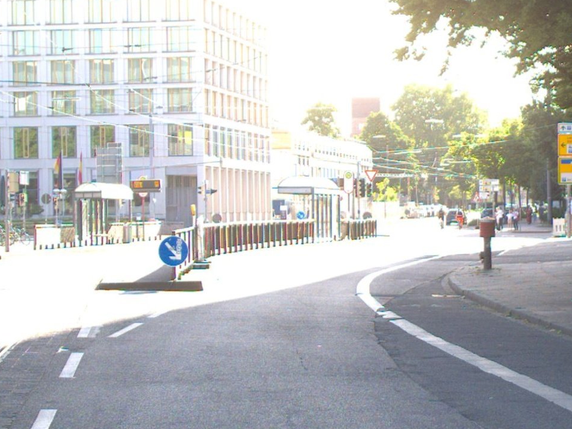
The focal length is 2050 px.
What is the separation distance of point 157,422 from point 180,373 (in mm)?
4155

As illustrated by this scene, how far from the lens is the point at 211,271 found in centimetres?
4315

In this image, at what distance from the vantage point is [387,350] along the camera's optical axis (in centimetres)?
2267

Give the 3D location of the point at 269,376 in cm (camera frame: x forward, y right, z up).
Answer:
(1894, -15, -148)

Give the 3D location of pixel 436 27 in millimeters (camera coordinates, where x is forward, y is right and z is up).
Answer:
(43109, 3161, 3897)

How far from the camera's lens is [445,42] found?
43.9 meters

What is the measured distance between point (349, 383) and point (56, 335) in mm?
7185

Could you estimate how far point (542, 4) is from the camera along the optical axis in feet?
106

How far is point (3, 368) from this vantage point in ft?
65.5

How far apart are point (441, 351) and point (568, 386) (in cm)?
479

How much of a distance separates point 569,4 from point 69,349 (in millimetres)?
12989

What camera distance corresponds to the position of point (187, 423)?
1484 cm

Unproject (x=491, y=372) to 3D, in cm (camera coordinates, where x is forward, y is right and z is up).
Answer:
(1959, 197, -150)

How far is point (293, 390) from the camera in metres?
17.5

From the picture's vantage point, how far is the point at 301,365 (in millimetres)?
20035

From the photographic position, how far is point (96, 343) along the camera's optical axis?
77.2 ft

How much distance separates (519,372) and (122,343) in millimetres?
5615
